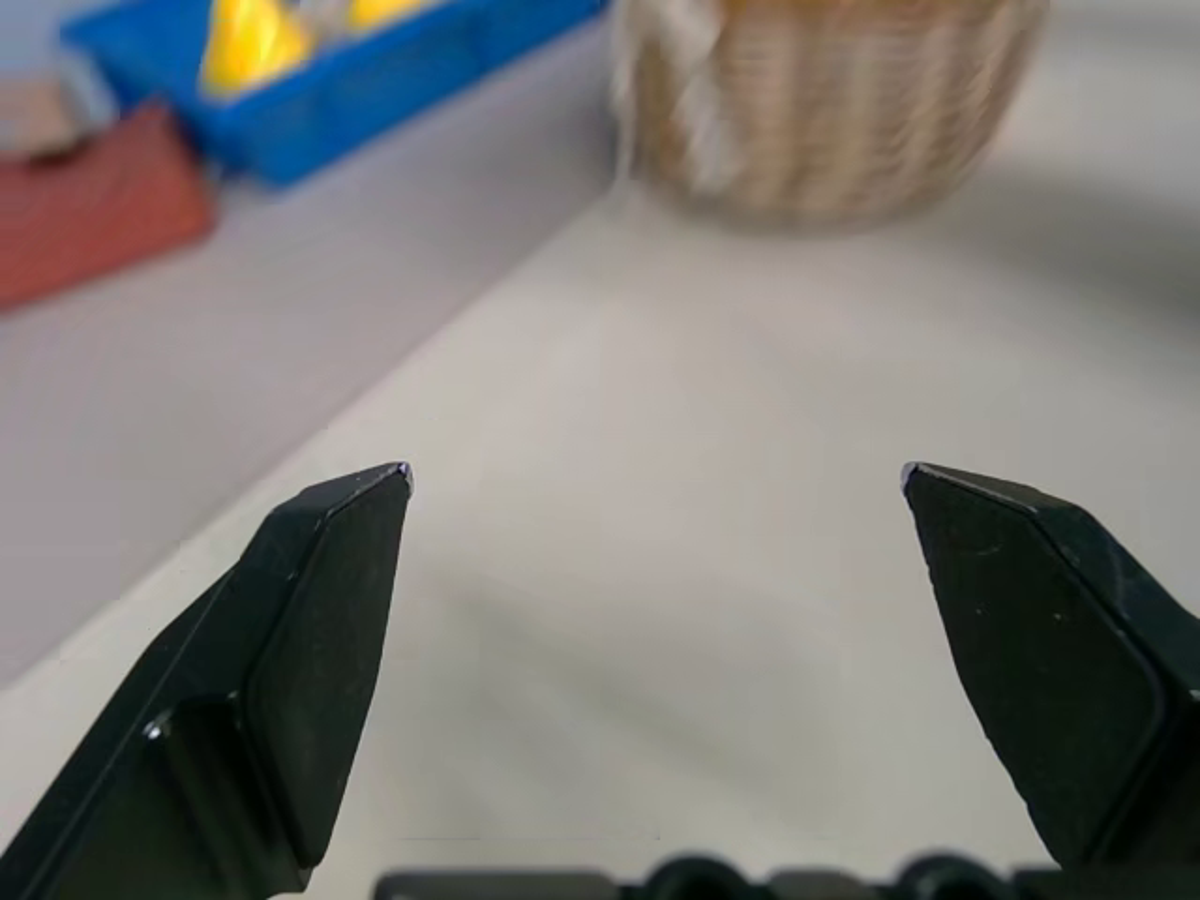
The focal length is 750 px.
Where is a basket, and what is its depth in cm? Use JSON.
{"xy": [825, 113], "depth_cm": 29.7}
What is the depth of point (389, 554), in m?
0.09
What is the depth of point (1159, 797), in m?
0.06
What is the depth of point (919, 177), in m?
0.33
